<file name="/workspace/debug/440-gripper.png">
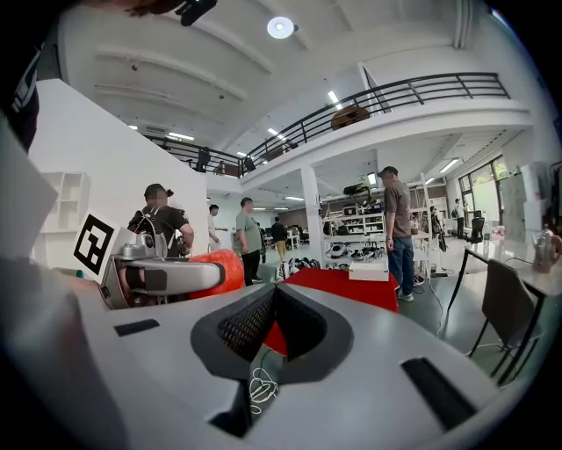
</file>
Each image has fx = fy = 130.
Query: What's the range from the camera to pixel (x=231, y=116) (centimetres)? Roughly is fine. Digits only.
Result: 435
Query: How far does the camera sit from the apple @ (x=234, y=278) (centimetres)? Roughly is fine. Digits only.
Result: 15
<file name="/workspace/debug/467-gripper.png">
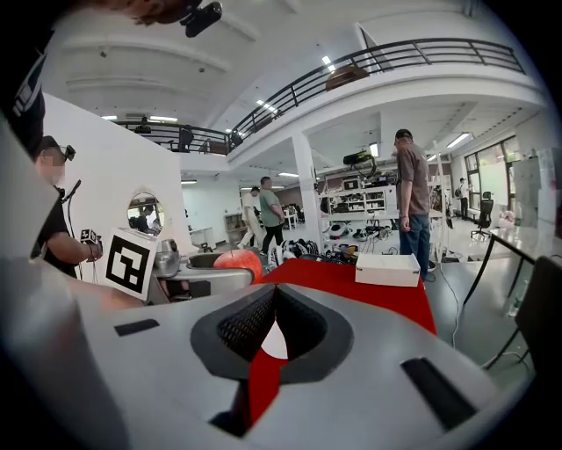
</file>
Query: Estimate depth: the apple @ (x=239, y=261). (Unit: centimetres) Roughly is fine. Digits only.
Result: 19
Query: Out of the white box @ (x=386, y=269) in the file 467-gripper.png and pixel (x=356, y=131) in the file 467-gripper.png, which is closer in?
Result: white box @ (x=386, y=269) in the file 467-gripper.png
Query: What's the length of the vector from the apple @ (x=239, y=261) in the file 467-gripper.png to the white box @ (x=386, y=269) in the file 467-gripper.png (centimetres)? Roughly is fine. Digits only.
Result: 51
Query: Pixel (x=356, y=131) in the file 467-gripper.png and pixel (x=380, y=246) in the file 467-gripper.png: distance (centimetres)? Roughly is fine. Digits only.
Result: 260
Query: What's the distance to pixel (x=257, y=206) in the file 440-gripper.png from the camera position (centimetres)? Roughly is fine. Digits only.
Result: 610
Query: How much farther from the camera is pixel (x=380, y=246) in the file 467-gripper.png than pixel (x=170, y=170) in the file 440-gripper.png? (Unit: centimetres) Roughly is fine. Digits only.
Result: 32
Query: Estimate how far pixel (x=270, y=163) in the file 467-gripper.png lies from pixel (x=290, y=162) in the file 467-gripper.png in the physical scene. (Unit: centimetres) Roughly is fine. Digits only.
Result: 66
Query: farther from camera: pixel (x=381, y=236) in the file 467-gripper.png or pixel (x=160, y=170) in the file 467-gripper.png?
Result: pixel (x=381, y=236) in the file 467-gripper.png
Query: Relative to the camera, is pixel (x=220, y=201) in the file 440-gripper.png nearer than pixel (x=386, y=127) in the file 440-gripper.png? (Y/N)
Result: N
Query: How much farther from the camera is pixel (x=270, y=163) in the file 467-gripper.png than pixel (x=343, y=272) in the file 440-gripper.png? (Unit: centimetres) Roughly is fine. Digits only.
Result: 326
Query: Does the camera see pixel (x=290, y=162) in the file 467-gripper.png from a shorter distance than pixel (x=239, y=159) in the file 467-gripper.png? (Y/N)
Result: N
